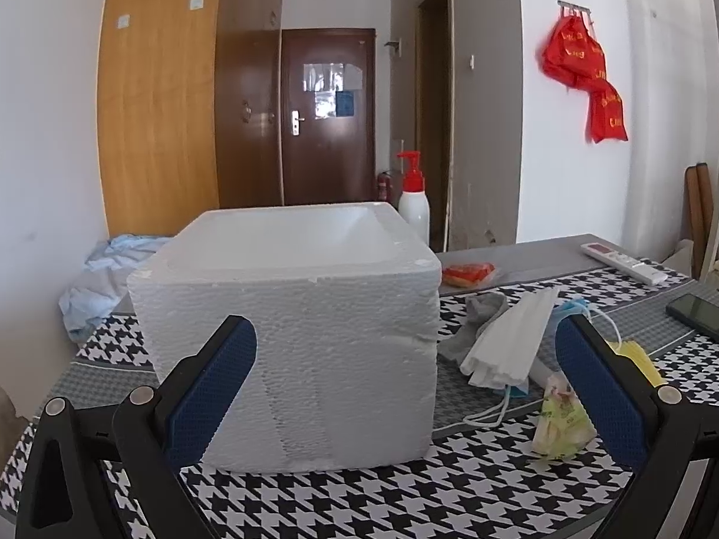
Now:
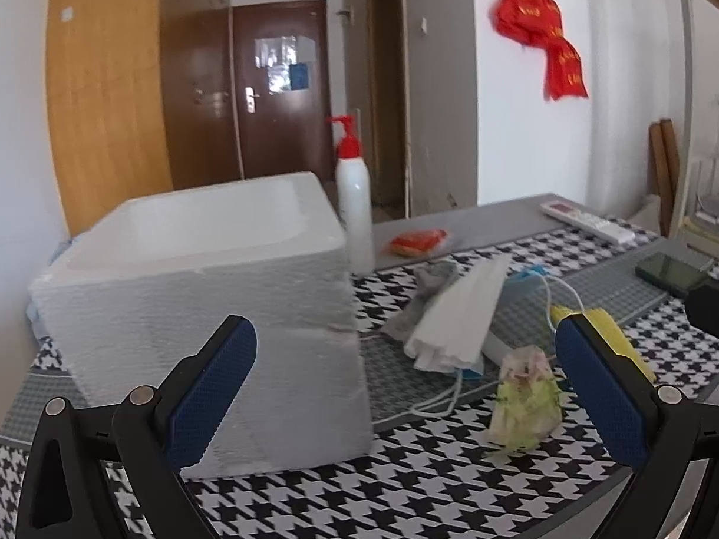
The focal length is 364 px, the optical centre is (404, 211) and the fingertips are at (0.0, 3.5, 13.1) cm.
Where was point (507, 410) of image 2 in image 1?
[550, 422]
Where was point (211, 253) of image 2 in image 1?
[322, 266]
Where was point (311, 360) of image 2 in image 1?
[398, 364]
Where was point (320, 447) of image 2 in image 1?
[386, 447]
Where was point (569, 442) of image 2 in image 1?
[602, 454]
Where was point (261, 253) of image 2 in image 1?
[371, 269]
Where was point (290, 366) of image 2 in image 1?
[378, 369]
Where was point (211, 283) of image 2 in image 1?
[324, 292]
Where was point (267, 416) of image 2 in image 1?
[343, 414]
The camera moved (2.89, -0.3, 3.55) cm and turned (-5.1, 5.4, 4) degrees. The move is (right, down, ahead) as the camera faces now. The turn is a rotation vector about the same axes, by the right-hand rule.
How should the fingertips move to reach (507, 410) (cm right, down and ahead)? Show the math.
Same point in image 1: (550, 422)
Lens distortion: too large to triangulate
Estimated depth ~ 21.4 cm
Right of the camera ~ 7.0 cm
Down from the camera ~ 13.5 cm
From the fingertips = (right, down, depth) - fingertips = (7.0, 13.5, 21.4) - (0.0, 3.5, 13.1) = (7.0, 10.0, 8.3) cm
Between the fingers? no
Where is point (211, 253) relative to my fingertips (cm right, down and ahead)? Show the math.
Same point in image 1: (322, 266)
Lens distortion: too large to triangulate
Estimated depth ~ 14.8 cm
Right of the camera ~ -8.8 cm
Down from the camera ~ 1.9 cm
From the fingertips = (right, down, depth) - fingertips = (-8.8, 1.9, 14.8) - (0.0, 3.5, 13.1) = (-8.8, -1.6, 1.7) cm
Between the fingers? no
